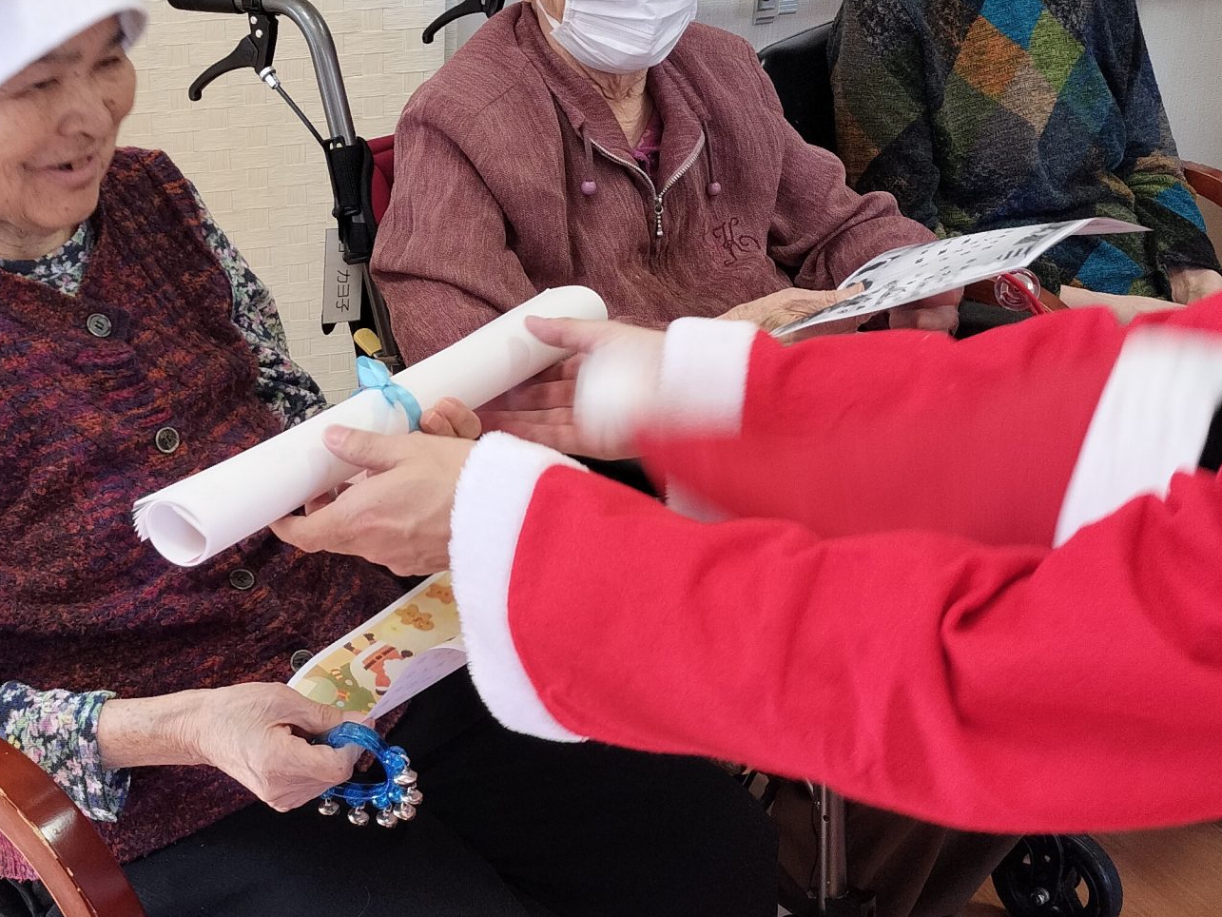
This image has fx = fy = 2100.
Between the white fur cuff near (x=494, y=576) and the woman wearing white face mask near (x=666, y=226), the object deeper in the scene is the woman wearing white face mask.
